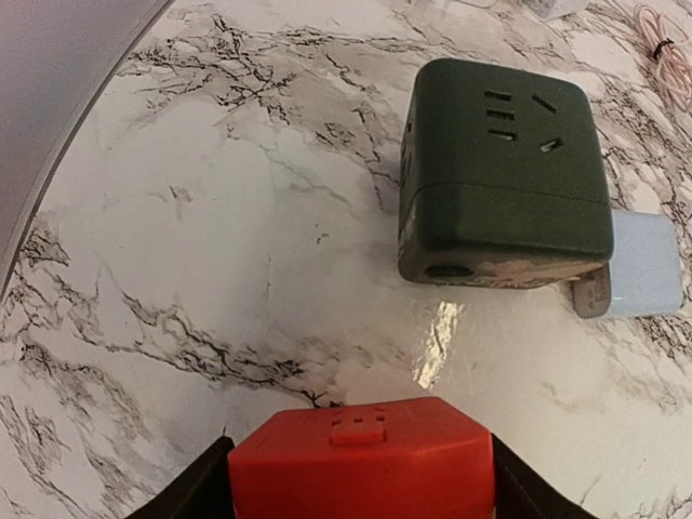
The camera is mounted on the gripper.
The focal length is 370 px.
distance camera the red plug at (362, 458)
Roughly 65mm.

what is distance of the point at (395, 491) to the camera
It's 63mm away.

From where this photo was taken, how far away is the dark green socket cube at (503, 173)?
About 82mm.

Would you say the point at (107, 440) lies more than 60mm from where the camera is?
yes

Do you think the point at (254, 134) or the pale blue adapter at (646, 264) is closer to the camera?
Closer: the pale blue adapter at (646, 264)

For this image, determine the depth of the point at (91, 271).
The point at (91, 271) sits about 137mm away.

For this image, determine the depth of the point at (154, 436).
I'd say 123mm.

